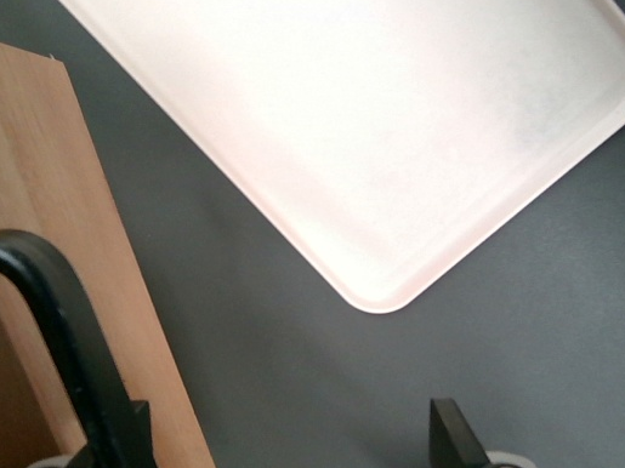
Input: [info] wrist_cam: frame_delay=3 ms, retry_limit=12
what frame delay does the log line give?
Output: 3 ms
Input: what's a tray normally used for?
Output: holding or carrying things
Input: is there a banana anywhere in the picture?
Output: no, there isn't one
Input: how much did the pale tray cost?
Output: can't tell from a photo
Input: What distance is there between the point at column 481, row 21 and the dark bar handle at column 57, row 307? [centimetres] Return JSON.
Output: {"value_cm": 32.7}
